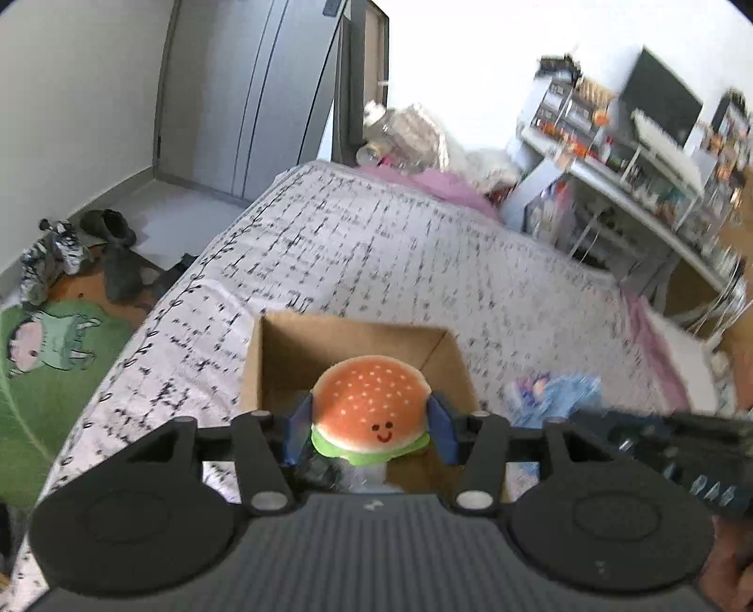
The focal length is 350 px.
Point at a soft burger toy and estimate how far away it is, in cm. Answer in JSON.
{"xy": [371, 413], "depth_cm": 13.6}
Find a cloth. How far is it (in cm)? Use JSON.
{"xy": [560, 395], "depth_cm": 17.3}
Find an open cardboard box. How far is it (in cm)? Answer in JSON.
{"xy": [353, 340], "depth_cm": 27.3}
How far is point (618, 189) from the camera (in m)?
0.659
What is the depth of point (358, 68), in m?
0.688
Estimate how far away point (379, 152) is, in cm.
85.7
